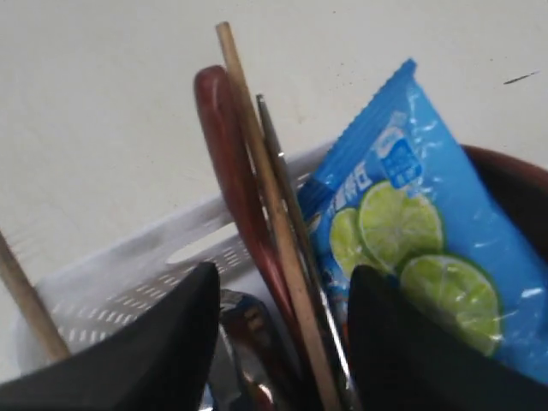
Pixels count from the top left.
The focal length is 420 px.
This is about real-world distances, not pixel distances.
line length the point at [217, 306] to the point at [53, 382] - 5.8 cm.
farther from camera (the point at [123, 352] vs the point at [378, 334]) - The point at [378, 334].
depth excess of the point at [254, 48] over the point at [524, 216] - 17.2 cm.
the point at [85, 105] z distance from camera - 25.7 cm.
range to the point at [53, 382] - 5.9 cm.
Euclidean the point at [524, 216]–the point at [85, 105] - 24.1 cm.
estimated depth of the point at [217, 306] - 11.5 cm.
